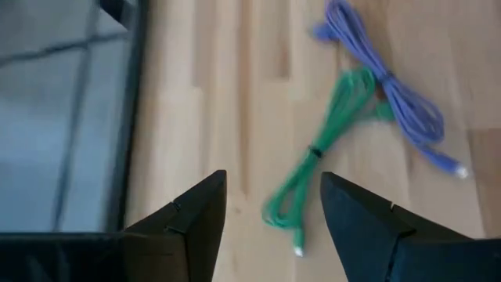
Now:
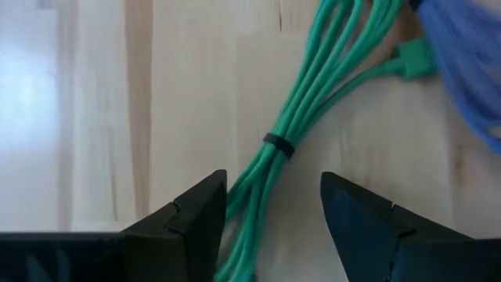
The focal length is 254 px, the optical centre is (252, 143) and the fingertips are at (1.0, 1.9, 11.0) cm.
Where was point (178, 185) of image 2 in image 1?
[264, 176]
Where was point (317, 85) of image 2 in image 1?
[333, 125]
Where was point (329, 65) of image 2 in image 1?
[341, 113]
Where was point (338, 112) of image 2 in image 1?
[346, 137]
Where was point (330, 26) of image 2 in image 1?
[340, 97]
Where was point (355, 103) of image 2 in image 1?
[355, 133]
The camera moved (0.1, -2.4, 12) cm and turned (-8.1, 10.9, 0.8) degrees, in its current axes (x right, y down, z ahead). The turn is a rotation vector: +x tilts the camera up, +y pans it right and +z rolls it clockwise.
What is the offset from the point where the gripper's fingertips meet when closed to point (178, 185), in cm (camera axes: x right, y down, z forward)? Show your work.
In image 1: (264, 176)
Lens distortion: small
Without the rotation = (264, 176) rotated by (8.1, -10.9, -0.8) degrees = (216, 140)
Parallax in y = 140 - 185 = -45 px
Pixels from centre = 140 - 143 = -3 px
Depth = (focal length * move down - pixels from centre * move ahead) / parallax = (254 * (-2.4) - (-3) * 12) / (-45) = (-609.6 - (-36)) / (-45) = -573.6 / (-45) = 12.7 cm
Right of the camera = (x - centre x) * depth / focal length = (178 - 252) * 12.7 / 254 = -3.7 cm
Down from the camera = (y - centre y) * depth / focal length = (185 - 143) * 12.7 / 254 = 2.1 cm
From the fingertips = (right, down, depth) - fingertips = (-3.7, 2.1, 12.7) - (1.0, 1.9, 11.0) = (-4.7, 0.2, 1.7) cm
Is that point where the fingertips would close? no
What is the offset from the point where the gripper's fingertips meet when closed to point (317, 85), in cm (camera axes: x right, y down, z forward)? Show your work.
In image 1: (333, 125)
Lens distortion: small
Without the rotation = (333, 125) rotated by (8.1, -10.9, -0.8) degrees = (283, 89)
Parallax in x = 283 - 317 = -34 px
Pixels from centre = 283 - 252 = 31 px
Depth = (focal length * move right - pixels from centre * move ahead) / parallax = (254 * 0.1 - 31 * 12) / (-34) = (25.4 - 372) / (-34) = -346.6 / (-34) = 10.2 cm
Right of the camera = (x - centre x) * depth / focal length = (317 - 252) * 10.2 / 254 = 2.6 cm
Down from the camera = (y - centre y) * depth / focal length = (85 - 143) * 10.2 / 254 = -2.3 cm
From the fingertips = (right, down, depth) - fingertips = (2.6, -2.3, 10.2) - (1.0, 1.9, 11.0) = (1.6, -4.2, -0.8) cm
Is that point where the fingertips would close? no
